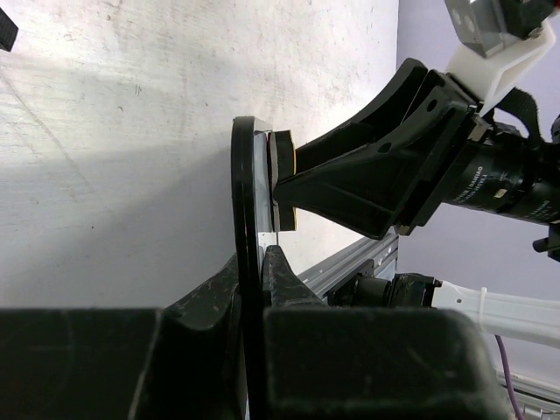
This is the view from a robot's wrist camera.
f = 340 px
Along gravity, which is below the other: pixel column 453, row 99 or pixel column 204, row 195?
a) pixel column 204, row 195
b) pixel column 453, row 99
a
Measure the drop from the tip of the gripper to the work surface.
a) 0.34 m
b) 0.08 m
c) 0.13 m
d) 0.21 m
c
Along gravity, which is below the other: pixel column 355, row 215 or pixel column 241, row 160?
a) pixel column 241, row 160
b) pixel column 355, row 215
b
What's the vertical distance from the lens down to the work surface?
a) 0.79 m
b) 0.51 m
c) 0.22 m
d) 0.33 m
c
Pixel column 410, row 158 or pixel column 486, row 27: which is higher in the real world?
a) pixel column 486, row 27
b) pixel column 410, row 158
a
